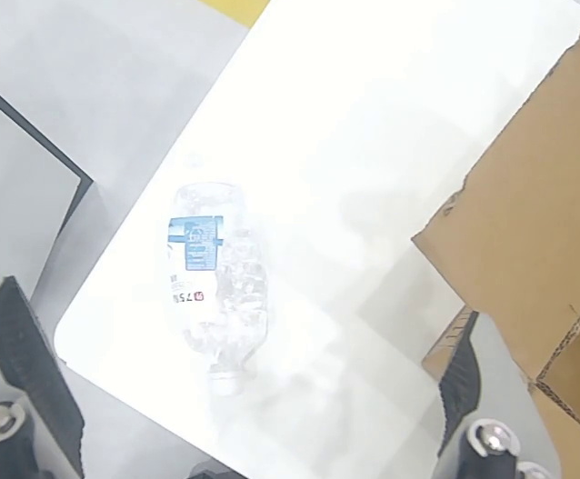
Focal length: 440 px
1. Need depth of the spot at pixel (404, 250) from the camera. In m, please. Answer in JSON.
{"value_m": 0.423}
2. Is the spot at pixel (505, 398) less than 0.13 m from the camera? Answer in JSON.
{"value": true}
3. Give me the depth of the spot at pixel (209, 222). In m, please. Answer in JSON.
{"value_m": 0.357}
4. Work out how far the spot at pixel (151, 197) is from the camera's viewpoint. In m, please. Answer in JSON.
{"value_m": 0.411}
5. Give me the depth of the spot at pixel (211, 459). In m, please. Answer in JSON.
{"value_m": 0.938}
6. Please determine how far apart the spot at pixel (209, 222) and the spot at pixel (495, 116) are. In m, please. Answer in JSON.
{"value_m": 0.311}
